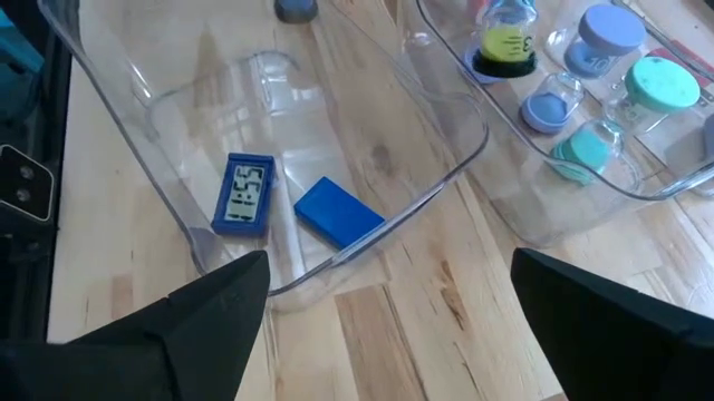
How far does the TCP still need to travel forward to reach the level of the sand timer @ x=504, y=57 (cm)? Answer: 17.7 cm
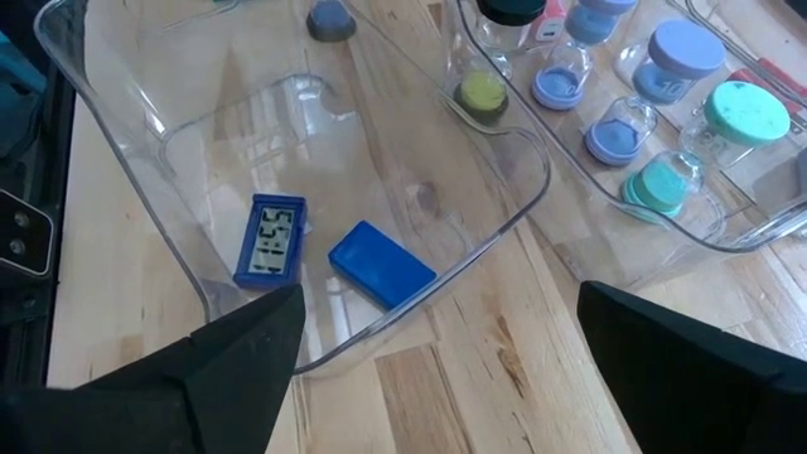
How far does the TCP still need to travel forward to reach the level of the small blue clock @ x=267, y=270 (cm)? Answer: 12.9 cm
